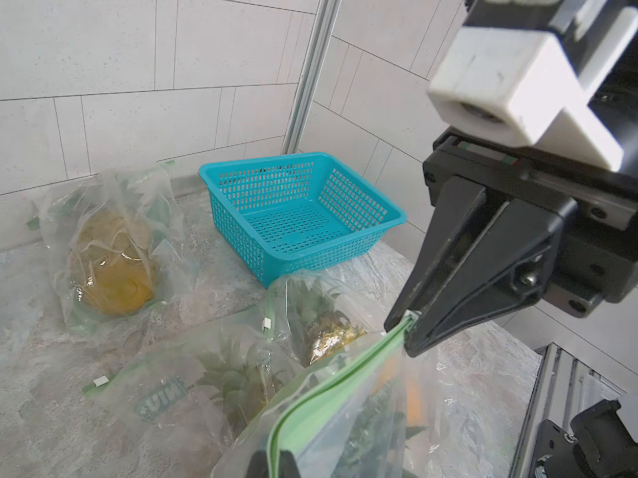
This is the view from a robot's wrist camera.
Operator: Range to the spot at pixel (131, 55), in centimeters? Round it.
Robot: approximately 50cm
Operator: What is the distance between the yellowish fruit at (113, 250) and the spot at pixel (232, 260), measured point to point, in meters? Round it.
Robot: approximately 0.24m
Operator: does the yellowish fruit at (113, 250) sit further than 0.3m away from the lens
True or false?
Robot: true
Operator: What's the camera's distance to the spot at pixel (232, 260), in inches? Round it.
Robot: approximately 23in
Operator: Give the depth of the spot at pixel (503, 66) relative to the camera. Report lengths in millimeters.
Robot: approximately 115mm
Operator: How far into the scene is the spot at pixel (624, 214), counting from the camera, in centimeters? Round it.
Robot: approximately 16cm
